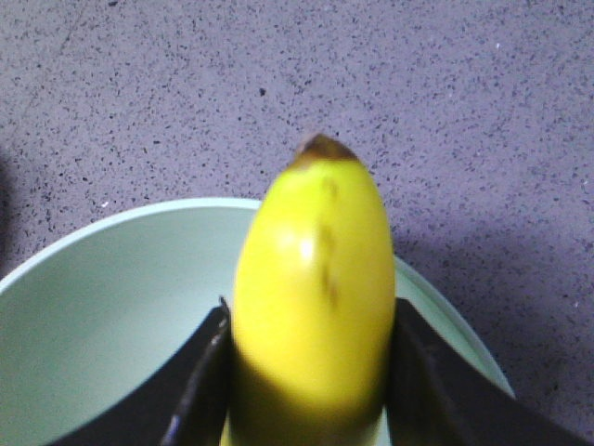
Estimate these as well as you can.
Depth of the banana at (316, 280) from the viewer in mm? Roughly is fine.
86 millimetres.
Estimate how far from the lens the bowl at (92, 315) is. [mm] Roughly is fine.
The camera is 187 millimetres from the bowl at (92, 315).
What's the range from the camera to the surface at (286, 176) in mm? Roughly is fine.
97 millimetres.
